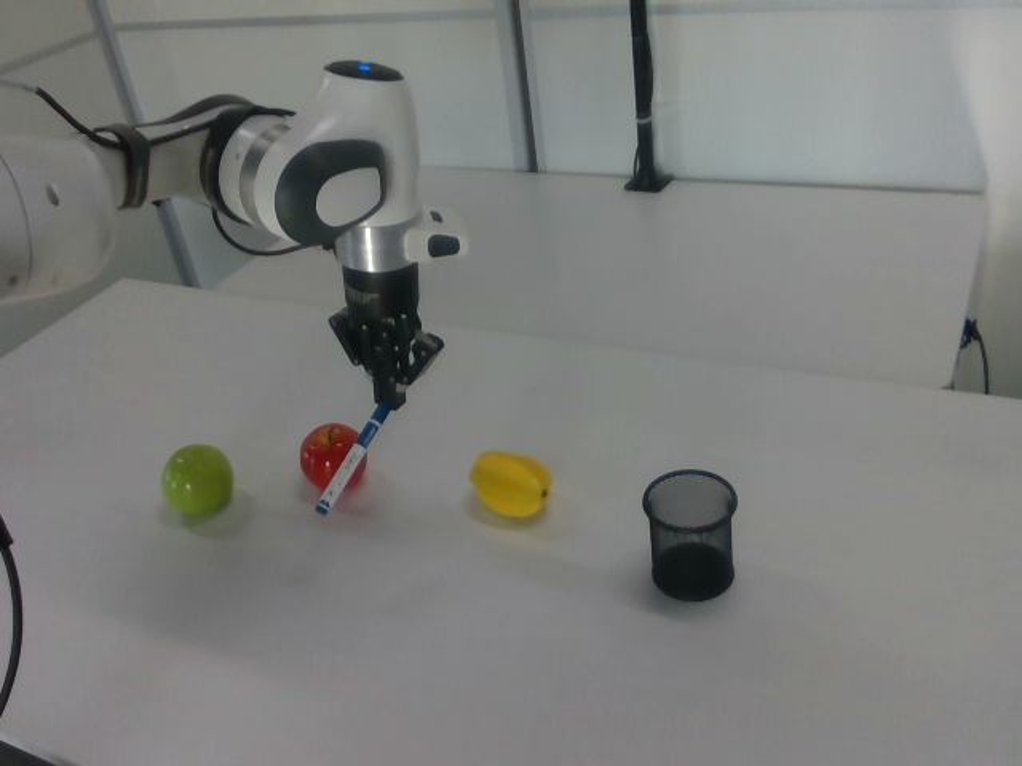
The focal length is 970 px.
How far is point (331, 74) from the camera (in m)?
0.837
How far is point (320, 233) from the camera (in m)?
0.828
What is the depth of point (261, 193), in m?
0.803
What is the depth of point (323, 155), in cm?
80.1
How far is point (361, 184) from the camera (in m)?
0.828
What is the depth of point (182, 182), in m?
0.841
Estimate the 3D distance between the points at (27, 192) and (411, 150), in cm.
35.3
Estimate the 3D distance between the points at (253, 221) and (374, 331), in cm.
19.9
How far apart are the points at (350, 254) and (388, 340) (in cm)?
10.8
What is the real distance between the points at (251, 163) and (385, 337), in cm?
24.1
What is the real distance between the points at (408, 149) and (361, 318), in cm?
20.1
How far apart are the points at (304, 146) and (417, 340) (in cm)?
25.3
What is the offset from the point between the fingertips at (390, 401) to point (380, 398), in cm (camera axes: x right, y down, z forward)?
-1.0, -0.4, -0.5
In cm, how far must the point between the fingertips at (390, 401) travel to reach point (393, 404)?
1.8
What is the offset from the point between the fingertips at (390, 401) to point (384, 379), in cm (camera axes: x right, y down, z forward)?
-0.6, -2.4, -1.1
